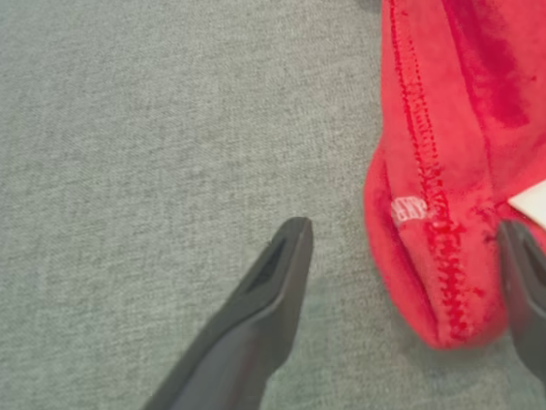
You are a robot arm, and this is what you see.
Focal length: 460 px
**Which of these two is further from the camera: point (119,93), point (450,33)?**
Point (119,93)

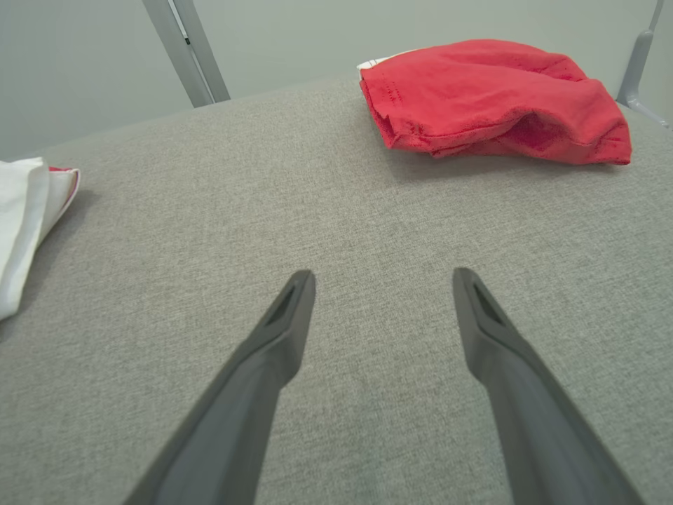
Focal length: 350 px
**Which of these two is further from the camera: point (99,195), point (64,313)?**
Point (99,195)

